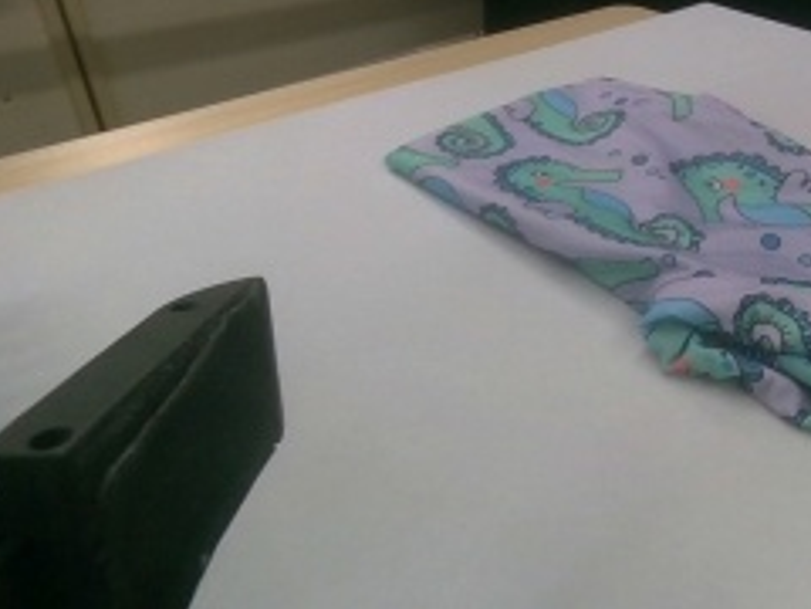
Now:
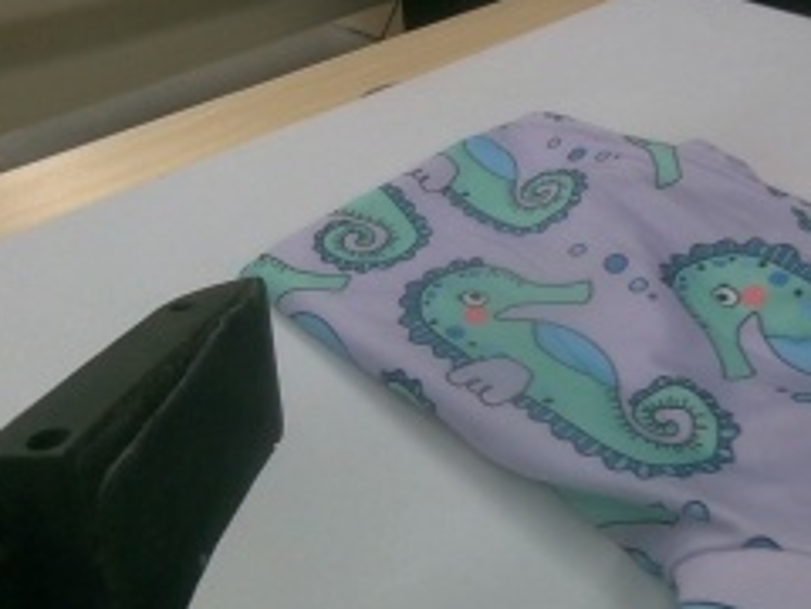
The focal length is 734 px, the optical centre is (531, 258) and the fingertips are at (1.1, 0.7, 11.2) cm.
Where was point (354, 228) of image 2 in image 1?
[463, 135]
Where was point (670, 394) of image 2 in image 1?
[665, 222]
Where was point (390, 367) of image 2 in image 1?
[487, 203]
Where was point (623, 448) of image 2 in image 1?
[630, 236]
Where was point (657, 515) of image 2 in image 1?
[647, 272]
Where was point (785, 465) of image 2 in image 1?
[730, 253]
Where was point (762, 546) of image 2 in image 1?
[704, 275]
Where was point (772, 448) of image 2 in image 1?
[724, 246]
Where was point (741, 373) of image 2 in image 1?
[714, 220]
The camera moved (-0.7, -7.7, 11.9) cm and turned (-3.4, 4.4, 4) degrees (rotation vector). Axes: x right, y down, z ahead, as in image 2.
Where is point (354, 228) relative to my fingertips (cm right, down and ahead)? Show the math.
Same point in image 1: (463, 135)
Lens distortion: small
Without the rotation = (463, 135) rotated by (3.4, -4.4, -4) degrees = (394, 95)
Disparity in y = 95 − 228 = -133 px
Pixels from centre = 95 − 258 = -163 px
Depth = (focal length × move down − pixels from centre × move ahead) / disparity = (734 × (-7.7) − (-163) × 11.9) / (-133) = (-5651.8 − (-1939.7)) / (-133) = -3712.1 / (-133) = 27.9 cm
Right of the camera = (x − centre x) × depth / focal length = (354 − 531) × 27.9 / 734 = -6.7 cm
Down from the camera = (y − centre y) × depth / focal length = (228 − 258) × 27.9 / 734 = -1.1 cm
Offset = (right, down, depth) − fingertips = (-6.7, -1.1, 27.9) − (1.1, 0.7, 11.2) = (-7.8, -1.8, 16.7) cm
Would the fingertips close on that exact spot? no
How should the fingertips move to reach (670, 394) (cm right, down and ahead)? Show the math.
Same point in image 1: (665, 222)
Lens distortion: small
Without the rotation = (665, 222) rotated by (3.4, -4.4, -4) degrees = (604, 172)
Disparity in y = 172 − 394 = -222 px
Pixels from centre = 172 − 258 = -86 px
Depth = (focal length × move down − pixels from centre × move ahead) / disparity = (734 × (-7.7) − (-86) × 11.9) / (-222) = (-5651.8 − (-1023.4)) / (-222) = -4628.4 / (-222) = 20.8 cm
Right of the camera = (x − centre x) × depth / focal length = (670 − 531) × 20.8 / 734 = 3.9 cm
Down from the camera = (y − centre y) × depth / focal length = (394 − 258) × 20.8 / 734 = 3.9 cm
Offset = (right, down, depth) − fingertips = (3.9, 3.9, 20.8) − (1.1, 0.7, 11.2) = (2.8, 3.2, 9.6) cm
Would the fingertips close on that exact spot? no
